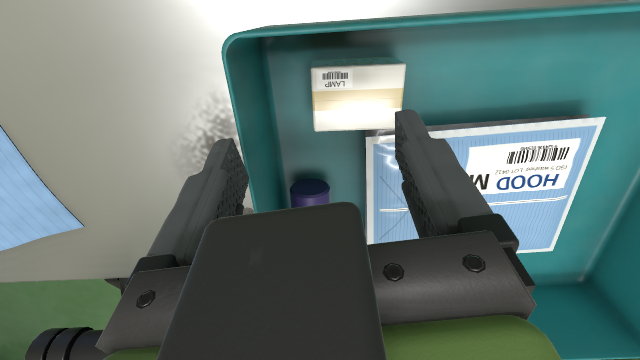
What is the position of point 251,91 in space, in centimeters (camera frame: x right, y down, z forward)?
(-4.9, -6.3, 20.8)

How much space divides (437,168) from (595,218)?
0.355 m

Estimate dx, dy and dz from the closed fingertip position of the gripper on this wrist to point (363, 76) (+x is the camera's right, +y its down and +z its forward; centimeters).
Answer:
(3.4, -5.9, 5.9)

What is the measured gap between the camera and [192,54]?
0.820 feet

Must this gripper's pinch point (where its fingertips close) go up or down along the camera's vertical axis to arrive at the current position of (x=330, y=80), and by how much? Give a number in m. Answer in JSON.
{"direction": "up", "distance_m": 0.056}

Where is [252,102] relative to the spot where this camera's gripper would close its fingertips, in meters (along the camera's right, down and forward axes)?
(-0.046, -0.038, 0.052)

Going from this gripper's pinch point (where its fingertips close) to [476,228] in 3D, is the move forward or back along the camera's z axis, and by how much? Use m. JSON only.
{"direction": "back", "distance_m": 0.075}

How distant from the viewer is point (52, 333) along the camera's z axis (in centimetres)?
35.9

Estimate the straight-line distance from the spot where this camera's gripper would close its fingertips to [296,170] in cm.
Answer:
14.6

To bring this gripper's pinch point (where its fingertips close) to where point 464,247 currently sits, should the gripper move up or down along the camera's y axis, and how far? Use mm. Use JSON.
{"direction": "down", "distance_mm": 34}

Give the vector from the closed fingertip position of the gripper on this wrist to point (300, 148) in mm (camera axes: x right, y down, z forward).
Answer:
(-17, -13, 132)

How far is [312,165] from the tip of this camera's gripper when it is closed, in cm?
14.2

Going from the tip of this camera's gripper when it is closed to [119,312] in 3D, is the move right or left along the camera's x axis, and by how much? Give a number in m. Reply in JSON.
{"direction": "left", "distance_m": 0.047}

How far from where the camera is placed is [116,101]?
0.886 ft

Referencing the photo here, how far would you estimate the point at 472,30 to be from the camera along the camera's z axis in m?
0.238

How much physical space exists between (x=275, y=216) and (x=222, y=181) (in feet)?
0.256

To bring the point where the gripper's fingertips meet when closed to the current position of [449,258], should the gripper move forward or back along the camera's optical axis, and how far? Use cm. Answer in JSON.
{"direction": "back", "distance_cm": 9.0}

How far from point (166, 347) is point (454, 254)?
0.195 feet

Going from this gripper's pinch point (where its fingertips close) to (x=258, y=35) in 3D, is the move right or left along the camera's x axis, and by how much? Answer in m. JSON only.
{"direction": "left", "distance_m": 0.030}

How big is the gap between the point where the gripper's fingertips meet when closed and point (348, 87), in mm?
85
